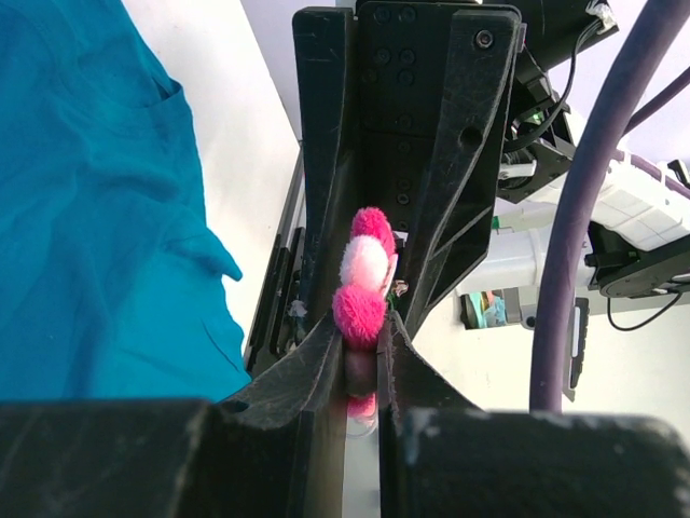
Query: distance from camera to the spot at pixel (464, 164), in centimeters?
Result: about 16.3 cm
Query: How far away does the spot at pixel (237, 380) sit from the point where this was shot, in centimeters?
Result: about 41.3 cm
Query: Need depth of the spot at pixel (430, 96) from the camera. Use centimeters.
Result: about 17.9 cm
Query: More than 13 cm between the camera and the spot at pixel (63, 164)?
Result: yep
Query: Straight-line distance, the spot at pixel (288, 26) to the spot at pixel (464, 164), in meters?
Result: about 0.533 m
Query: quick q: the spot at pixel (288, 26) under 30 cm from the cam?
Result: nope
